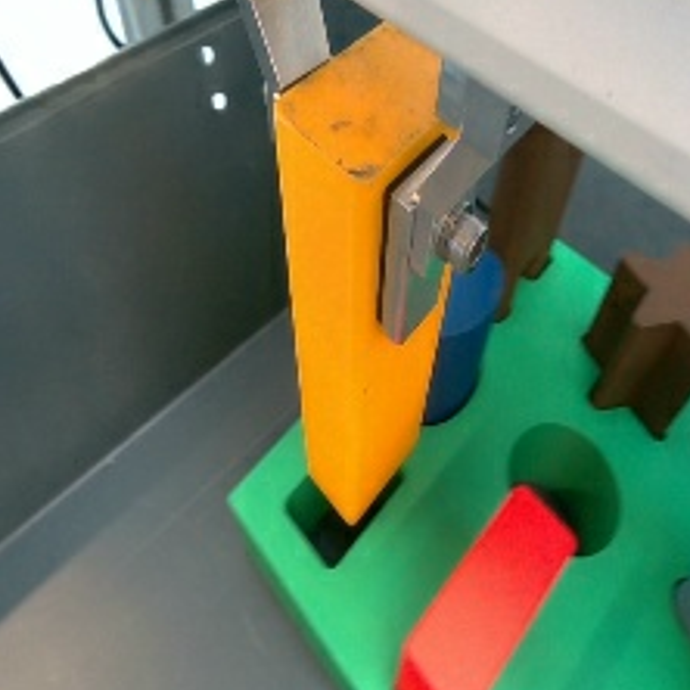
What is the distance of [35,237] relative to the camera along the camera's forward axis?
23.6 cm

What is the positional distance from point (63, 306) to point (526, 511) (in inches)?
9.33

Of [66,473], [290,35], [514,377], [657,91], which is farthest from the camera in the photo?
[66,473]

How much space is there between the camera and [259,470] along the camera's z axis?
0.775 ft

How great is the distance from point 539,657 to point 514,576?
56mm

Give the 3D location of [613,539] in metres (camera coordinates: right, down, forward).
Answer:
(0.122, 0.066, 0.219)

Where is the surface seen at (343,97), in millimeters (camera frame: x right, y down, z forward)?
(0, -47, 123)

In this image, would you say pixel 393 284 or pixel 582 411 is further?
pixel 582 411

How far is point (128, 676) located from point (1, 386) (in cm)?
12.9

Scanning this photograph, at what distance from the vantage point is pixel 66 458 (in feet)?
0.914

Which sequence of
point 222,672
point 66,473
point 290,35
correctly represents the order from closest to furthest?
point 290,35
point 222,672
point 66,473

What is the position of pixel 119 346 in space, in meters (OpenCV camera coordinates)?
(-0.132, 0.001, 0.280)

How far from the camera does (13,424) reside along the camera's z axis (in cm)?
25.5

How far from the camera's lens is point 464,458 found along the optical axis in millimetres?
239

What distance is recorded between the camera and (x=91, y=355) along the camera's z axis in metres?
0.271

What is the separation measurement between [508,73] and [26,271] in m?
0.248

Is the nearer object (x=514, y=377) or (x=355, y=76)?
(x=355, y=76)

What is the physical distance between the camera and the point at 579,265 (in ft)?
0.982

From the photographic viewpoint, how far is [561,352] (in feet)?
0.881

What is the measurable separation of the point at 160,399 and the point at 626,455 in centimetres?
26.6

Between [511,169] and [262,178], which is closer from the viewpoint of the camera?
[511,169]

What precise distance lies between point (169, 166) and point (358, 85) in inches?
6.90

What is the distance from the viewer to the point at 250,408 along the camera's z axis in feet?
1.018
